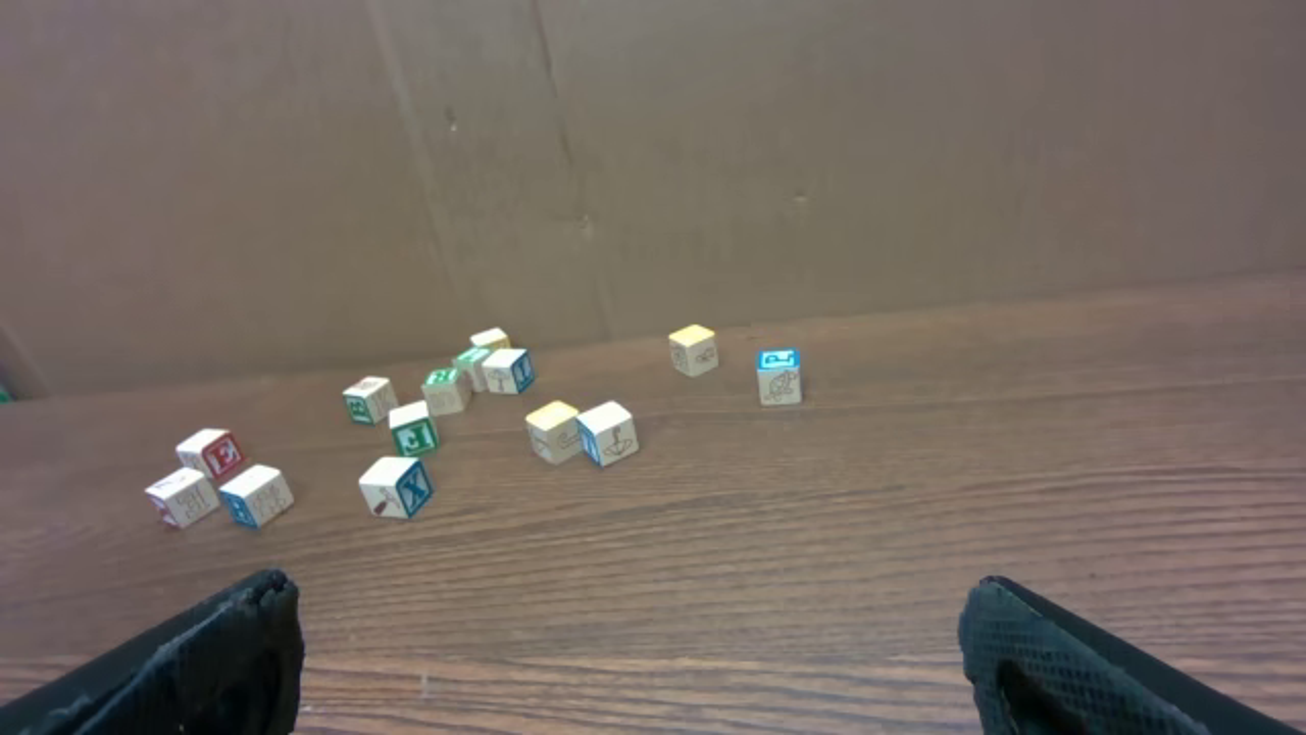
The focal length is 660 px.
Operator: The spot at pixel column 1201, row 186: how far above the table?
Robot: 7.7 cm
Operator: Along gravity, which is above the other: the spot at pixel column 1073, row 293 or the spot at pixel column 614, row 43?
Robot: the spot at pixel column 614, row 43
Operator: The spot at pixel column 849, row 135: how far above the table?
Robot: 15.8 cm
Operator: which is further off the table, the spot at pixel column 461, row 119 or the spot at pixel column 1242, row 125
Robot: the spot at pixel column 461, row 119
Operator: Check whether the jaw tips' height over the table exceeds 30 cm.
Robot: no
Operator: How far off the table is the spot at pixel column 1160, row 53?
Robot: 18.2 cm
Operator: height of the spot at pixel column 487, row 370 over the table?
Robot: 2.5 cm
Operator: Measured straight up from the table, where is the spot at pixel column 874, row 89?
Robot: 19.0 cm
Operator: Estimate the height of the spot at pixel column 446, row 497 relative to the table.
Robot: 0.0 cm
